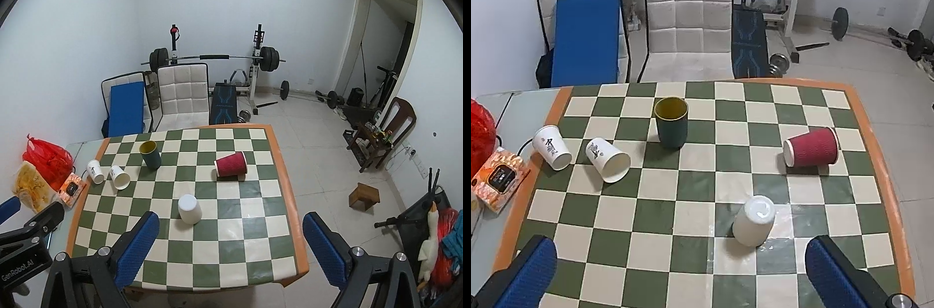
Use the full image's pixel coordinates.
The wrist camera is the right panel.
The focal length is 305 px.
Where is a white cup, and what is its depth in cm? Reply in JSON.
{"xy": [754, 220], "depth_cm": 49.5}
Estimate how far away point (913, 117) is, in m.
1.763
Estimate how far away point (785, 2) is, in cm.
214.5
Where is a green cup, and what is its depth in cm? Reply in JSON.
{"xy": [672, 123], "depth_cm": 63.1}
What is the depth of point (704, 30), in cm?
136.6
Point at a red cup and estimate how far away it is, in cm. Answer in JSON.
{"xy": [810, 147], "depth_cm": 61.4}
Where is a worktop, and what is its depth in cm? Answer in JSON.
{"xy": [859, 192], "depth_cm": 61.5}
